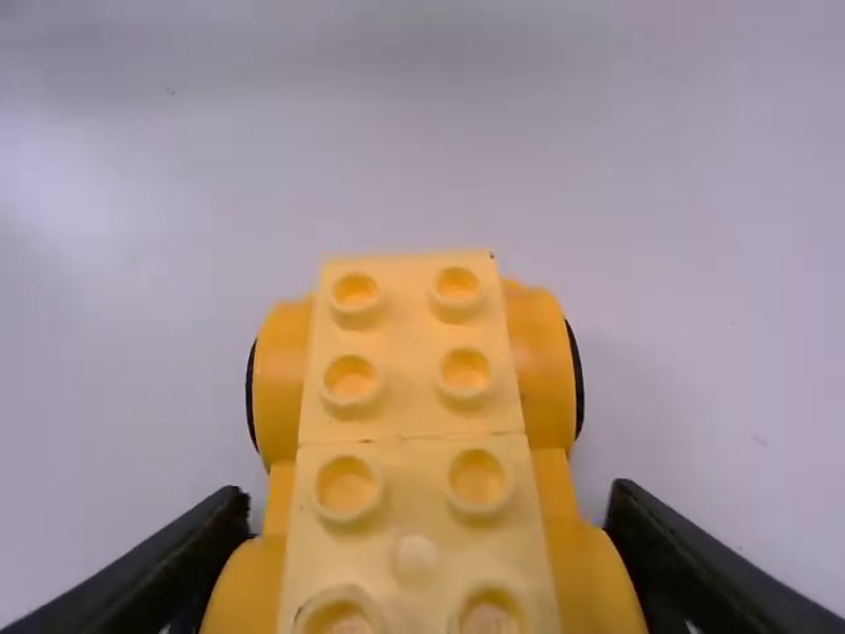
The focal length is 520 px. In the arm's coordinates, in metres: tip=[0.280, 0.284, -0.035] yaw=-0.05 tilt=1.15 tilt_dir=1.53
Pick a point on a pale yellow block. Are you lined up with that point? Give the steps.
Pale yellow block: at (409, 528)
Going straight down, the gripper lands at: (427, 513)
Error right in the image ≈ -0.001 m
Error up in the image ≈ -0.013 m
Image right, in the arm's axes = (cos(yaw), sin(yaw)) = (cos(-0.05), sin(-0.05)) = (0.999, -0.050)
Image up, in the arm's axes = (-sin(yaw), cos(yaw)) = (0.050, 0.999)
Move = error right × image right + error up × image up = -0.001 × (0.999, -0.050) + (-0.013) × (0.050, 0.999) = (-0.002, -0.013) m
Goal = tip + move = (0.280, 0.284) + (-0.002, -0.013) = (0.278, 0.271) m
Distance to move = √((-0.002)² + (-0.013)²) = 0.013 m
Lined up (within 0.02 m)? 0.013 < 0.02, so yes
